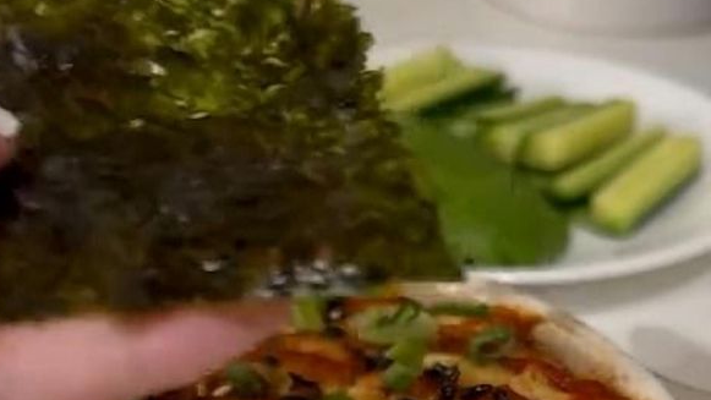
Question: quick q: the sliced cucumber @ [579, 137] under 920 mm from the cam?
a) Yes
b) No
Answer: a) Yes

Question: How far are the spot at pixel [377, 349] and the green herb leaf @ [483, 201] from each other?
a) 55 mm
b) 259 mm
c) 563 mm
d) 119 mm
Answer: d) 119 mm

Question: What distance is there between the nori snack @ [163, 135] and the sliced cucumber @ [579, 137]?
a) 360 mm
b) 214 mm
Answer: b) 214 mm

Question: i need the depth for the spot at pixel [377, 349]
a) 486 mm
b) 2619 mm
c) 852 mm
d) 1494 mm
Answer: a) 486 mm

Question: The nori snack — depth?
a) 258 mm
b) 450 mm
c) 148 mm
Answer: b) 450 mm

